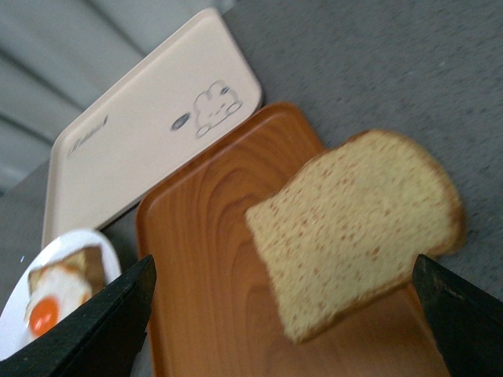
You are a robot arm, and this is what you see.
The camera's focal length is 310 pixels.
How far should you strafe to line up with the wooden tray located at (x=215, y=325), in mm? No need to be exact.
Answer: left by 39 mm
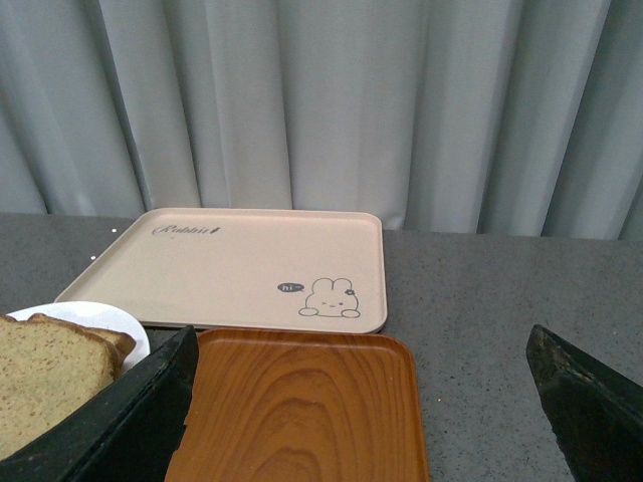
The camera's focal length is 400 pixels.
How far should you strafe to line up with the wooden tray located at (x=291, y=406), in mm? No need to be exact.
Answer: left by 35 mm
